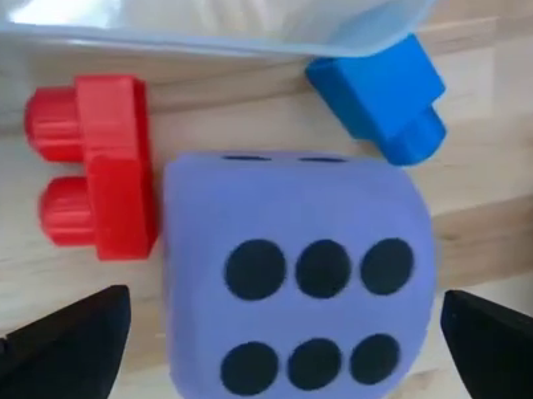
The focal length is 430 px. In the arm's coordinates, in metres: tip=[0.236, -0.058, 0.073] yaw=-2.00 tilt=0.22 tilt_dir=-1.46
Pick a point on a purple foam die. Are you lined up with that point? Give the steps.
Purple foam die: pixel (296, 289)
Spot straight below the gripper: (283, 295)
Offset right in the picture ≈ 0.003 m
Offset up in the picture ≈ 0.000 m
Picture right, in the arm's axes = (cos(yaw), sin(yaw)) = (cos(-2.00), sin(-2.00)) = (-0.416, -0.909)
Picture up, in the arm's axes = (-sin(yaw), cos(yaw)) = (0.909, -0.416)
Move = offset right * picture right + offset up * picture up = 0.003 * (-0.416, -0.909) + 0.000 * (0.909, -0.416) = (-0.001, -0.003) m
Target = tip + move = (0.236, -0.058) + (-0.001, -0.003) = (0.235, -0.061) m
Length of the move = sqrt((-0.001)^2 + (-0.003)^2) = 0.003 m
Lined up (within 0.02 m)? 0.003 < 0.02, so yes
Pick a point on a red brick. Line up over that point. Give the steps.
Red brick: pixel (96, 163)
Spot straight below the gripper: (283, 295)
Offset right in the picture ≈ -0.053 m
Offset up in the picture ≈ 0.031 m
Picture right, in the arm's axes = (cos(yaw), sin(yaw)) = (cos(-2.00), sin(-2.00)) = (-0.416, -0.909)
Picture up, in the arm's axes = (-sin(yaw), cos(yaw)) = (0.909, -0.416)
Move = offset right * picture right + offset up * picture up = -0.053 * (-0.416, -0.909) + 0.031 * (0.909, -0.416) = (0.050, 0.035) m
Target = tip + move = (0.236, -0.058) + (0.050, 0.035) = (0.286, -0.023) m
Length of the move = sqrt(0.050^2 + 0.035^2) = 0.061 m
Lined up already (within 0.02 m)? 0.061 >= 0.02, so no
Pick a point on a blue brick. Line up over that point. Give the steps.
Blue brick: pixel (387, 98)
Spot straight below the gripper: (283, 295)
Offset right in the picture ≈ 0.053 m
Offset up in the picture ≈ 0.053 m
Picture right, in the arm's axes = (cos(yaw), sin(yaw)) = (cos(-2.00), sin(-2.00)) = (-0.416, -0.909)
Picture up, in the arm's axes = (-sin(yaw), cos(yaw)) = (0.909, -0.416)
Move = offset right * picture right + offset up * picture up = 0.053 * (-0.416, -0.909) + 0.053 * (0.909, -0.416) = (0.026, -0.070) m
Target = tip + move = (0.236, -0.058) + (0.026, -0.070) = (0.262, -0.128) m
Length of the move = sqrt(0.026^2 + (-0.070)^2) = 0.075 m
Lined up already (within 0.02 m)? 0.075 >= 0.02, so no
